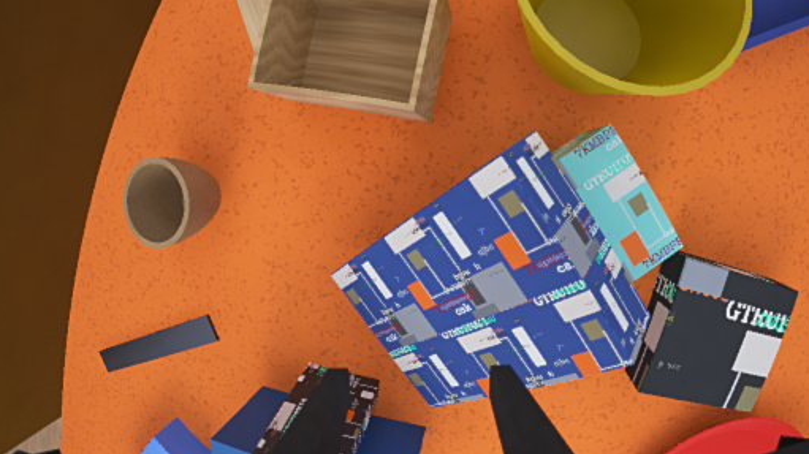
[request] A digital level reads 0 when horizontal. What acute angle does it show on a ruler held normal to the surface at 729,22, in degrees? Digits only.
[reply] 9
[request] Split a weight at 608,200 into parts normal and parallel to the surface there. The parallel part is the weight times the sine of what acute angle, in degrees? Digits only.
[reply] 0
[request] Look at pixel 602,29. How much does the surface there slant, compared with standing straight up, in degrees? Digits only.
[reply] 90
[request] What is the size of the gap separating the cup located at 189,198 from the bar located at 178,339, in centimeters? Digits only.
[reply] 5.4
